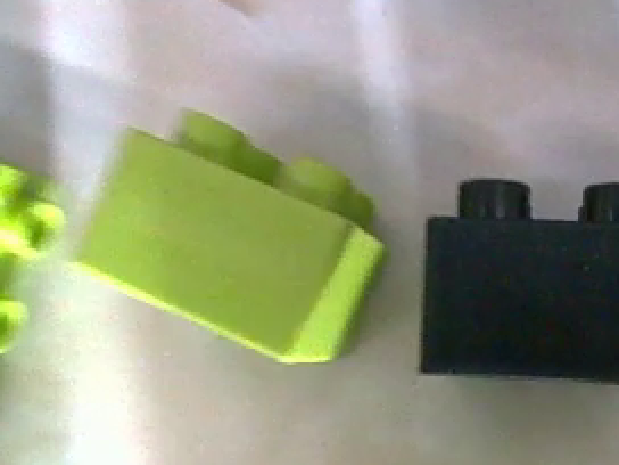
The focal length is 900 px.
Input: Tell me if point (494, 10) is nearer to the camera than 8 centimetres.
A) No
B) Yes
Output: A
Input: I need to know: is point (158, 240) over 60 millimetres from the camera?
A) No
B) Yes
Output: B
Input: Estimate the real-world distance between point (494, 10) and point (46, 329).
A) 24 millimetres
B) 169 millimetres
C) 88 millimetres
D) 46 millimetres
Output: C
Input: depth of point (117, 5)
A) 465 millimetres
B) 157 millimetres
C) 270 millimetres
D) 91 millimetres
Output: B
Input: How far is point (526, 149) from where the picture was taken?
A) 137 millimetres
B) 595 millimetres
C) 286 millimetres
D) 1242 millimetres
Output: A
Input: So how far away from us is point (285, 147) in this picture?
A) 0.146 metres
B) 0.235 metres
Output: A
